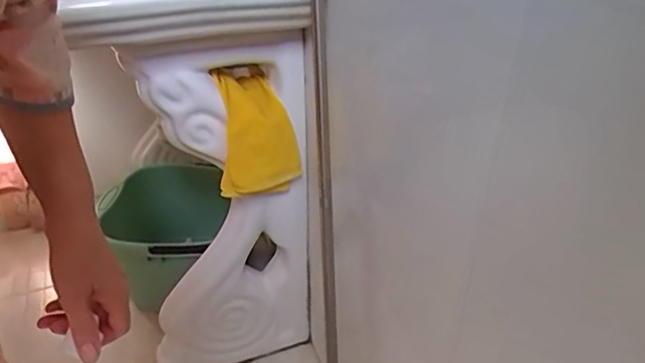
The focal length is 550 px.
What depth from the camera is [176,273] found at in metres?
1.166

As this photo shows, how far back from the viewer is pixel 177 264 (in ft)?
3.798

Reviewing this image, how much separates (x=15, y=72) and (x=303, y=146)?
0.532 m

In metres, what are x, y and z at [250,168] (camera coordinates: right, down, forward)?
(-0.111, -0.019, 0.850)

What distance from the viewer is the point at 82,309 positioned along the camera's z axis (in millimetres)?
471

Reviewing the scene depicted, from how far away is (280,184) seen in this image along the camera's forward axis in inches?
34.22

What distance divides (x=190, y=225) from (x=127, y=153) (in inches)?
10.64

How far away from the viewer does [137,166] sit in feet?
4.991

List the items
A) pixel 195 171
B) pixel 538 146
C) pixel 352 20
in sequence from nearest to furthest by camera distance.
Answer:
pixel 538 146, pixel 352 20, pixel 195 171

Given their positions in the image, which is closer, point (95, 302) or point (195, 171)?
point (95, 302)

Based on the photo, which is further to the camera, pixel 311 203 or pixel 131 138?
pixel 131 138

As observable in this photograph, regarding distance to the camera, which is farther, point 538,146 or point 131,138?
point 131,138

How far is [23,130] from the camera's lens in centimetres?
46.6

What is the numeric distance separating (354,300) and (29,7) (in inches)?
25.08

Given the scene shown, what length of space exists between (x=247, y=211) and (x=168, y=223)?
1.997ft

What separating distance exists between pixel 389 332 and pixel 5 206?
4.104ft

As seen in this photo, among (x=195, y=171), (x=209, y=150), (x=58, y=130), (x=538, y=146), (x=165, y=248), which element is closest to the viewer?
(x=58, y=130)

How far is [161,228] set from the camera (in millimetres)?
1510

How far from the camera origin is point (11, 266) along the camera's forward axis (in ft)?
4.975

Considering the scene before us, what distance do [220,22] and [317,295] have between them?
24.06 inches

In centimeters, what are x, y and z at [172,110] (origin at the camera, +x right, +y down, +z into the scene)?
(-22.5, -10.6, 82.1)

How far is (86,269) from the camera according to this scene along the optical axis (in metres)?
0.472

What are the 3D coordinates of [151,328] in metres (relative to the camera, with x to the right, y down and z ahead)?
(-0.396, 0.340, 1.267)
